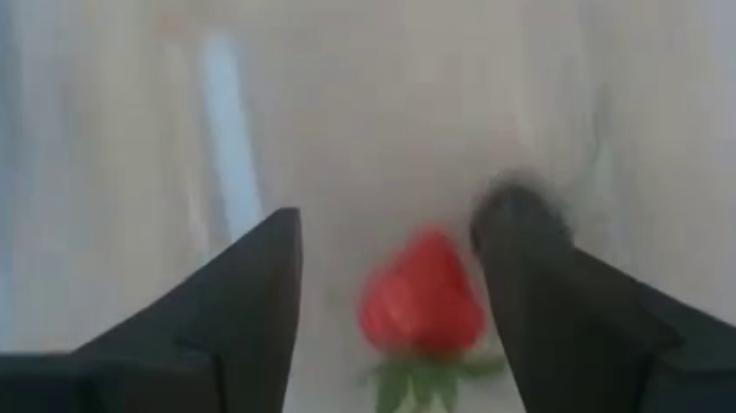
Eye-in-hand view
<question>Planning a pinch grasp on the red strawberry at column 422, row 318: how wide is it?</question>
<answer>Around 0.030 metres</answer>
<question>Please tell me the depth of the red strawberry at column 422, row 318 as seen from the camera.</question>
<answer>Around 0.140 metres</answer>
